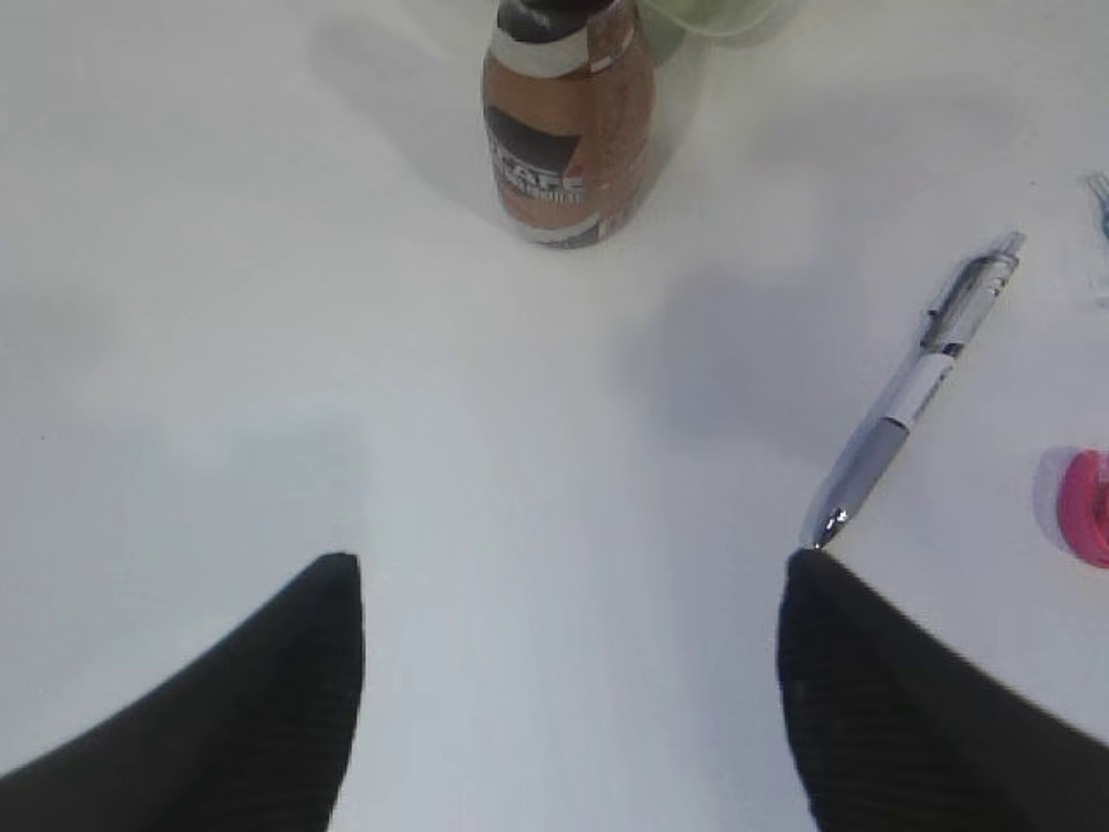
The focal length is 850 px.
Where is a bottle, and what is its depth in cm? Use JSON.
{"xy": [567, 85], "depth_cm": 24.7}
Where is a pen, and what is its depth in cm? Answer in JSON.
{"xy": [964, 304], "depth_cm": 33.0}
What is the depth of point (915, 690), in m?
0.083
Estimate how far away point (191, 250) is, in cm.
35.1
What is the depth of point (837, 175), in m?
0.353
